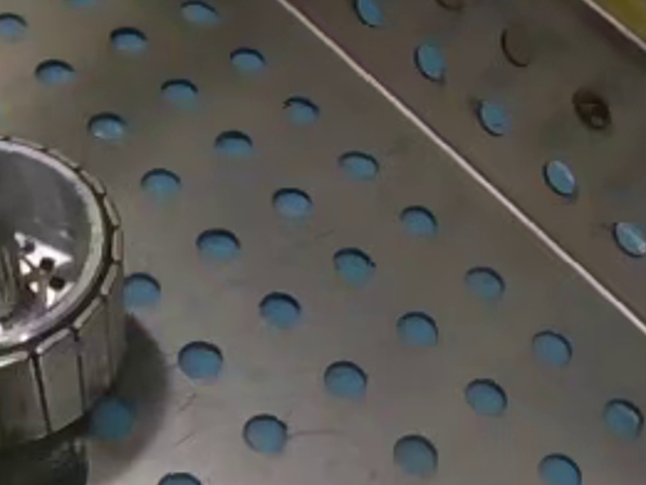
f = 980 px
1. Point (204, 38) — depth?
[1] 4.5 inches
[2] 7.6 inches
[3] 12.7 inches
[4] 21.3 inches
[2] 7.6 inches
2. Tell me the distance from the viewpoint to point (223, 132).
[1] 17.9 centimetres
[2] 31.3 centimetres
[1] 17.9 centimetres
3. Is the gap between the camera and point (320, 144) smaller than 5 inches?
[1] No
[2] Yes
[1] No
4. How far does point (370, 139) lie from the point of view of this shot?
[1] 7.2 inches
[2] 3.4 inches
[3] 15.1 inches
[1] 7.2 inches
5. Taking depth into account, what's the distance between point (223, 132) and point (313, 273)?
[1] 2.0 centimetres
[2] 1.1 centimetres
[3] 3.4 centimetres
[3] 3.4 centimetres
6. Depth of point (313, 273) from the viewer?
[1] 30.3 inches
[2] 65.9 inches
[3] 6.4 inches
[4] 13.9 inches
[3] 6.4 inches
